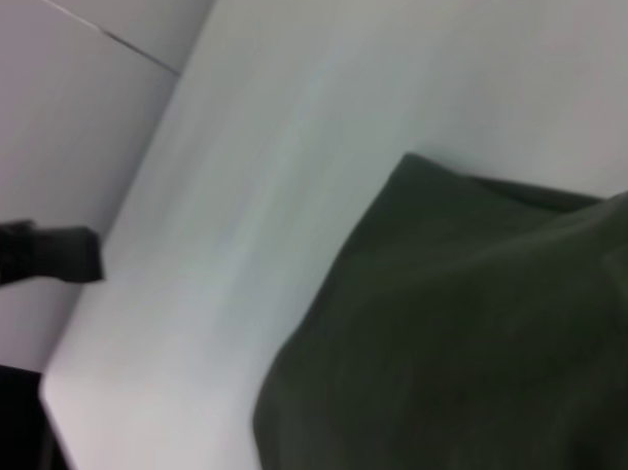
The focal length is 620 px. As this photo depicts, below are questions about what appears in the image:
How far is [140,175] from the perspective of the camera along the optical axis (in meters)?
0.734

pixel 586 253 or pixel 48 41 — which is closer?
pixel 586 253

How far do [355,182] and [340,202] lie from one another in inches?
0.69

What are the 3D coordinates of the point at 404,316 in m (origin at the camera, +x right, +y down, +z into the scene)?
(0.046, 0.041, 0.315)

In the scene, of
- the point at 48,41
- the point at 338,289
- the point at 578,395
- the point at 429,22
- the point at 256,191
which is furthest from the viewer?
the point at 48,41

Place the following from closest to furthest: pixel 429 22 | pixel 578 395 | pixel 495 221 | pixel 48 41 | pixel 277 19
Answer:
pixel 578 395 → pixel 495 221 → pixel 429 22 → pixel 277 19 → pixel 48 41

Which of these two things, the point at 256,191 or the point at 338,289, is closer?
the point at 338,289

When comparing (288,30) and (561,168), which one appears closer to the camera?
(561,168)

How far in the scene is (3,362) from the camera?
2.413ft

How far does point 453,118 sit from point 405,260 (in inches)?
4.18

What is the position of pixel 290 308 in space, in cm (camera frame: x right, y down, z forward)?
(-1.6, 5.1, 43.4)

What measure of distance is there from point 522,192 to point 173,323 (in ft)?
1.119

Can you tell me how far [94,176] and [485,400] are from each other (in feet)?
2.074

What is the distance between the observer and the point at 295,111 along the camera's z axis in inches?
20.55

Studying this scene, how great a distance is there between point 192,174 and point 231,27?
179mm

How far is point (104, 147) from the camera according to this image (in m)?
0.779

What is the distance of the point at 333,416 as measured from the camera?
1.070ft

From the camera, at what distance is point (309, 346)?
1.171ft

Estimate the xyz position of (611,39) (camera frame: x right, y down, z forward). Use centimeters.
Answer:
(15.0, -9.9, 31.8)

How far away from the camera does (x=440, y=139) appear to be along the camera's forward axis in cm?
38.3

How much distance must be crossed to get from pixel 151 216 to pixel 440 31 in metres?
0.375

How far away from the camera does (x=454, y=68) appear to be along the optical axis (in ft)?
1.303

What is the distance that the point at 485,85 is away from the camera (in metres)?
0.371
